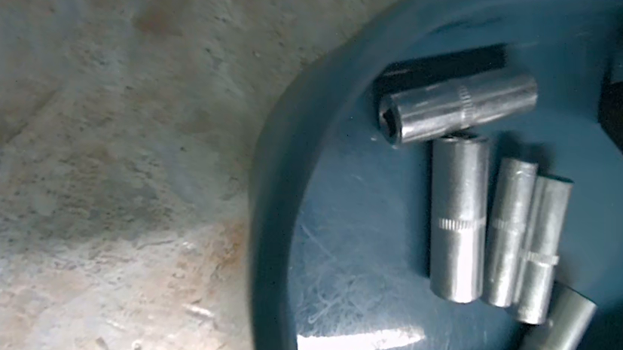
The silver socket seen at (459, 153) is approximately 1.7 cm in width.
